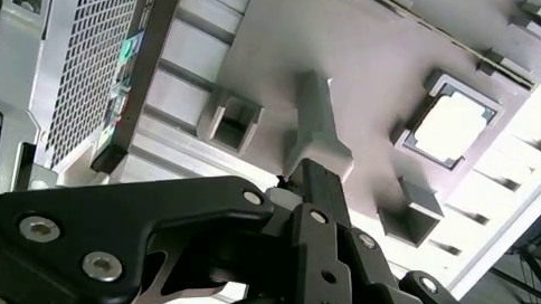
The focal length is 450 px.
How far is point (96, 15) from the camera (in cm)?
21.2
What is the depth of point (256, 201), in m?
0.117
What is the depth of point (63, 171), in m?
0.266
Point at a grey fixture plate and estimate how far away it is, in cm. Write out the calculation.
Position in the image: (304, 24)
Edges: (249, 6), (506, 121)
Apparent size = sqrt((506 - 249)^2 + (121 - 6)^2) = 282 px
Real size: about 21.5 cm
Distance from the camera = focal length * real size / apparent size = 450 * 21.5 / 282 = 34.3 cm
